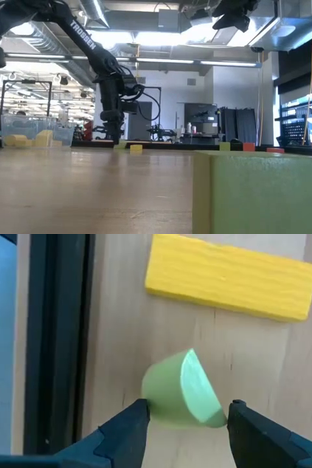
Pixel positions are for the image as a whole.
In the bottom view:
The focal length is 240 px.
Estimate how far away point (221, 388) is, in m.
0.123
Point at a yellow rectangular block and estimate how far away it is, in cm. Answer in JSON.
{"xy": [231, 277], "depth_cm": 10.5}
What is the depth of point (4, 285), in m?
0.901
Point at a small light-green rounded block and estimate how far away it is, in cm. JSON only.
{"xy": [181, 390], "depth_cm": 9.4}
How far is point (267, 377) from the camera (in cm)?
12.2
